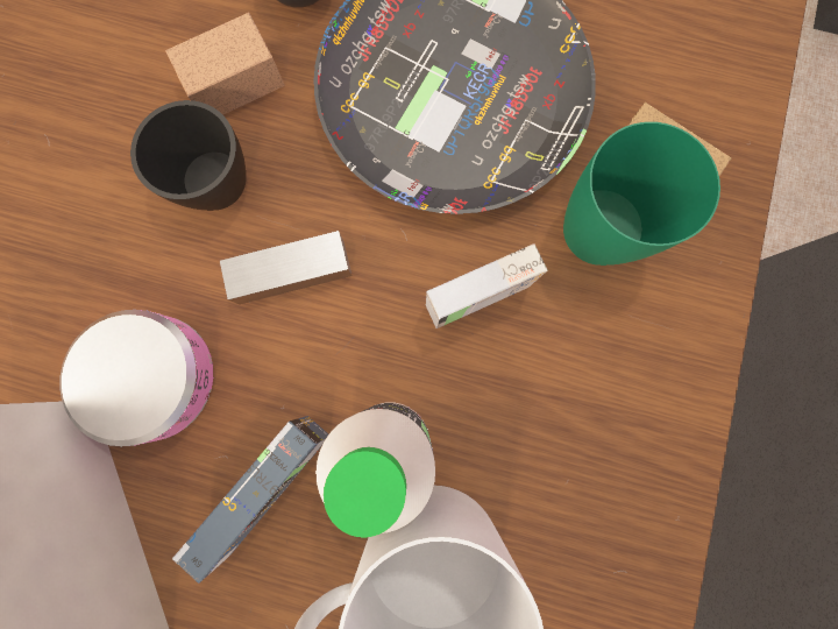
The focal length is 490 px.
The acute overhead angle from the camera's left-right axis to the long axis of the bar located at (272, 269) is 15 degrees.
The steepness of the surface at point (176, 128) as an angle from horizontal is 80 degrees.
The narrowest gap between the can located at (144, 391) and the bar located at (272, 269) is 3.3 cm.
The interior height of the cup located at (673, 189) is 7.6 cm.
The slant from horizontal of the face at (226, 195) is 78 degrees.
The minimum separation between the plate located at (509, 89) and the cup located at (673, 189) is 1.8 cm.
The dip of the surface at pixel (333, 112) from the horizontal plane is 34 degrees.
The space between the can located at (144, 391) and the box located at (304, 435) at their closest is 5.6 cm.
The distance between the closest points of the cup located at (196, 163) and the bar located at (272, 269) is 3.7 cm.
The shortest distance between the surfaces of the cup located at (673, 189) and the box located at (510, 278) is 3.0 cm.
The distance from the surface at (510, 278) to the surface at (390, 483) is 15.5 cm.
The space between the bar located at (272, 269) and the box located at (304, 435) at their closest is 8.7 cm.
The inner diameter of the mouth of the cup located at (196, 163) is 6.0 cm.
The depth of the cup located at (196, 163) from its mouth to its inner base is 4.5 cm.
